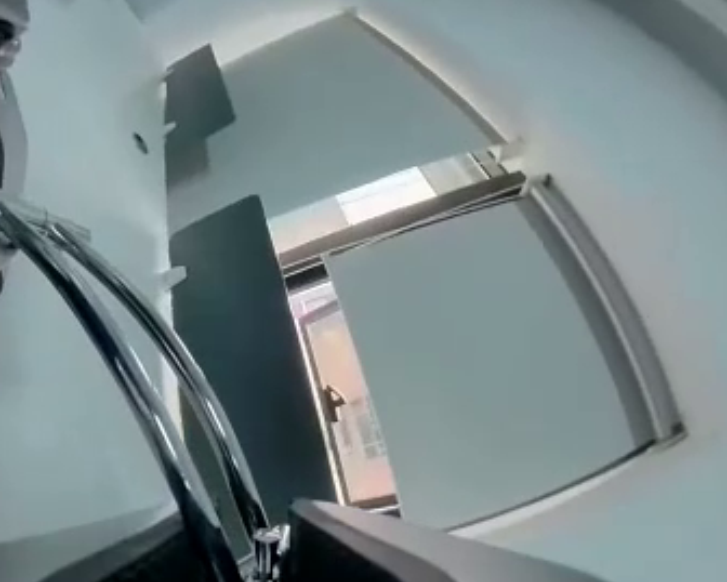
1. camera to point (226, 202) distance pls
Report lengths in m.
about 0.954 m
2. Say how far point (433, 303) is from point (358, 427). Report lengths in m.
about 0.468 m
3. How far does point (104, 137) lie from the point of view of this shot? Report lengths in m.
about 0.560 m
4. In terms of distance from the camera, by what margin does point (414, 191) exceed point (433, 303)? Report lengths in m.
about 0.218 m
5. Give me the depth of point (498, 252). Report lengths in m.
about 0.861 m
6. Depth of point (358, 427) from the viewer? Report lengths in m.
about 0.986 m
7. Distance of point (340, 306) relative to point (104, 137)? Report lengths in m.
about 0.685 m
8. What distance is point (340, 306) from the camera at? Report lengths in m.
about 0.816 m
